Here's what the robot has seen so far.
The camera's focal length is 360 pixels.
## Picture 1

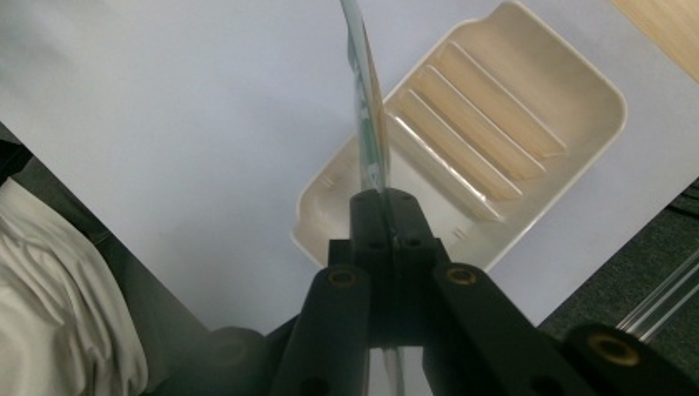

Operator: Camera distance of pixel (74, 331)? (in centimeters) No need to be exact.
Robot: I'd estimate 43 centimeters.
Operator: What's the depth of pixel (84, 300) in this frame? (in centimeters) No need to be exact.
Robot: That's 46 centimeters.
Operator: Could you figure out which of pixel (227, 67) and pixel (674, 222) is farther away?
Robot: Pixel (674, 222) is farther.
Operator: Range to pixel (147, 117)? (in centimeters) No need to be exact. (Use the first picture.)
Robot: 37 centimeters from the camera.
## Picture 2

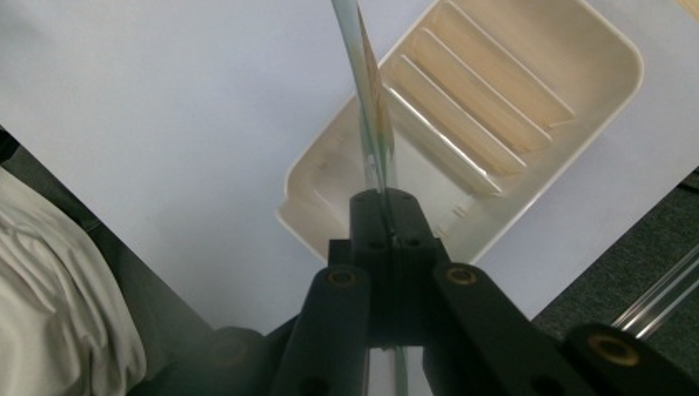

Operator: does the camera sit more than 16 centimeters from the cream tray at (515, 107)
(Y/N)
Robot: Y.
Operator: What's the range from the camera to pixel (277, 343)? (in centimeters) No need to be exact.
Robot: About 6 centimeters.
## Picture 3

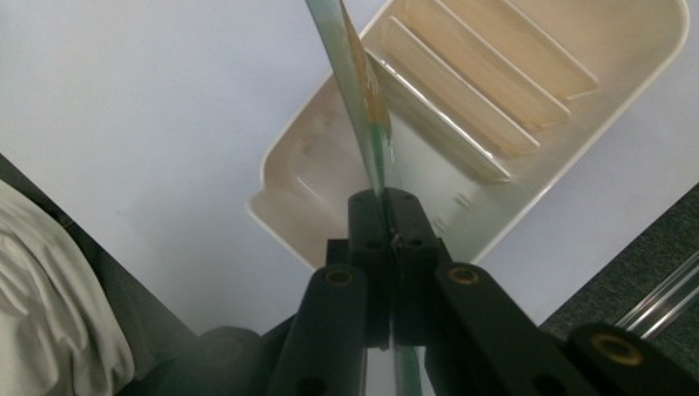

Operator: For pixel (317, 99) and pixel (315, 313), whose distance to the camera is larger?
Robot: I think pixel (317, 99).
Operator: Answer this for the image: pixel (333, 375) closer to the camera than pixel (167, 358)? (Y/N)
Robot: Y.
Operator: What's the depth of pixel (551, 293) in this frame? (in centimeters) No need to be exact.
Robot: Maybe 29 centimeters.
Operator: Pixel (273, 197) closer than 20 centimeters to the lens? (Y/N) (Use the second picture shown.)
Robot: N.
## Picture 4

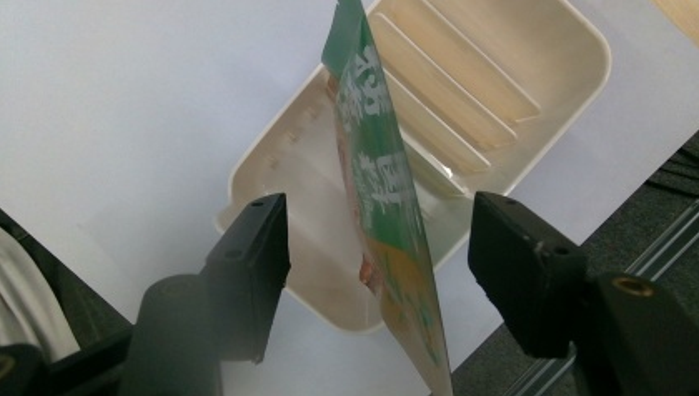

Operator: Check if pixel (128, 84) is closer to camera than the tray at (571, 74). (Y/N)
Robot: N.
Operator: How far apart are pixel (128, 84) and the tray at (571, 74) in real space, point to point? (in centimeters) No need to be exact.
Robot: About 34 centimeters apart.
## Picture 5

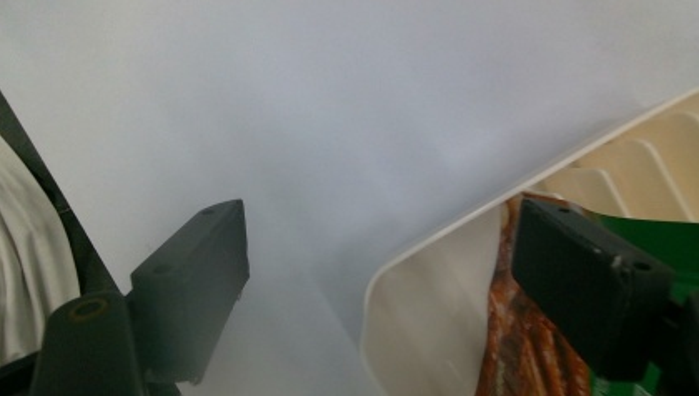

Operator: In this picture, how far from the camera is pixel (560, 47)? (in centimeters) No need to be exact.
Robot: Estimated at 23 centimeters.
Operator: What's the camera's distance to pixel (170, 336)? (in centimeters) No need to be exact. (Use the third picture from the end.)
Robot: 47 centimeters or so.
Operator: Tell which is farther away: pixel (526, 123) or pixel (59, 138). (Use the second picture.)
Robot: The farther one is pixel (59, 138).
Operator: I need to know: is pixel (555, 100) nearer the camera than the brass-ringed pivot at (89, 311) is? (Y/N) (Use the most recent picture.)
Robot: N.
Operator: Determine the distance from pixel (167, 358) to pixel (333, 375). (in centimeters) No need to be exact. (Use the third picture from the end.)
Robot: I get 54 centimeters.
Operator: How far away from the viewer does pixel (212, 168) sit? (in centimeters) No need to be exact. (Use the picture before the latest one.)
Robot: Roughly 31 centimeters from the viewpoint.
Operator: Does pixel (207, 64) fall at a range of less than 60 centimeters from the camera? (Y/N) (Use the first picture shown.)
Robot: Y.
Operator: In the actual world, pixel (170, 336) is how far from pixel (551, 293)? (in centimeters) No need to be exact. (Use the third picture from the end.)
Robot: Around 45 centimeters, point to point.
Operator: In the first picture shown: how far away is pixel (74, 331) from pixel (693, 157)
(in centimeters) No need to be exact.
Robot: Around 68 centimeters, point to point.
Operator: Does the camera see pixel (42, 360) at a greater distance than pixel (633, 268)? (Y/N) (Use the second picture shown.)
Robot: N.
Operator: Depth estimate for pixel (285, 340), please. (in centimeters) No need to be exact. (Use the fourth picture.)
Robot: Approximately 32 centimeters.
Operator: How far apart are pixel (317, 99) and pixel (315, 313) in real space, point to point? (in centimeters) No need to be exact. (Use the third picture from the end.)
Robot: That's roughly 21 centimeters.
